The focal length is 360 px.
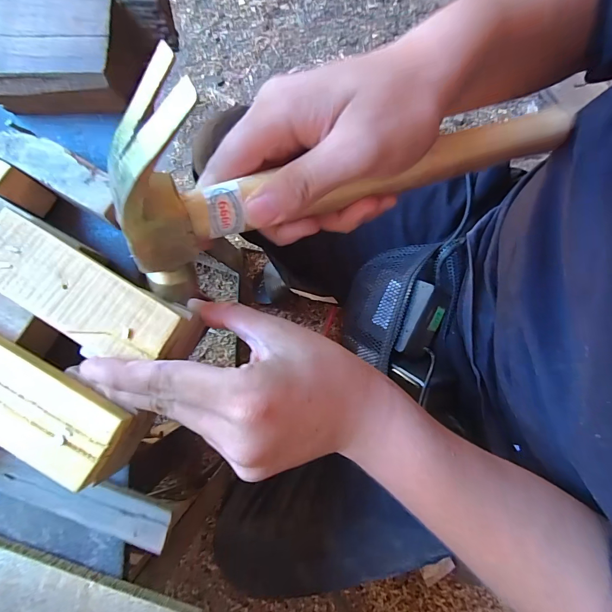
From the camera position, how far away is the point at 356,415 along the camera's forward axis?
20.1 cm

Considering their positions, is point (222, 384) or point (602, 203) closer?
point (222, 384)

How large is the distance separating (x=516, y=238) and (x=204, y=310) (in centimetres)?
24.2

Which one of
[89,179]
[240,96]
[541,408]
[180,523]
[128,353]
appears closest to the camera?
[128,353]

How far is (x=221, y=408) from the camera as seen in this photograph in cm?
16.9

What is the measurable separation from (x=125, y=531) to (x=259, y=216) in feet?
0.69

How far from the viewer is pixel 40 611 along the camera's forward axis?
0.22 meters

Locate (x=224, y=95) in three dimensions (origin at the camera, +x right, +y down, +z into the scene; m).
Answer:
(-0.245, -0.629, 1.053)

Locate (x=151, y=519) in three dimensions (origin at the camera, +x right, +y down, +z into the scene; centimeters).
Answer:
(-9.5, 13.2, 22.6)

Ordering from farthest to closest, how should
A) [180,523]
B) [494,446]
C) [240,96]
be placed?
[240,96]
[180,523]
[494,446]

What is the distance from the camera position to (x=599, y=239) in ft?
0.64

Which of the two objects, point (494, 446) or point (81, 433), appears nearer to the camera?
point (81, 433)

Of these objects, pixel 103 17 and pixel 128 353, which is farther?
pixel 103 17

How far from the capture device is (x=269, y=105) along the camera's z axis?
6.20 inches

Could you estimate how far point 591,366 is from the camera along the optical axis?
7.80 inches

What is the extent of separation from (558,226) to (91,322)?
0.951 feet

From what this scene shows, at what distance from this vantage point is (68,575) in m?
0.23

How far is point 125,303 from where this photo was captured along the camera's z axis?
7.73 inches

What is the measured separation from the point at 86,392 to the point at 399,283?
0.929 feet

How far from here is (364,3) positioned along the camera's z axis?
3.540 ft

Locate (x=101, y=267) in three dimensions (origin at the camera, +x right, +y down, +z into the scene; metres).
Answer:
(-0.114, -0.021, 0.199)

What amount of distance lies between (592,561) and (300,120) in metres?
0.30

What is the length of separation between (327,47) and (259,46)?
207 millimetres
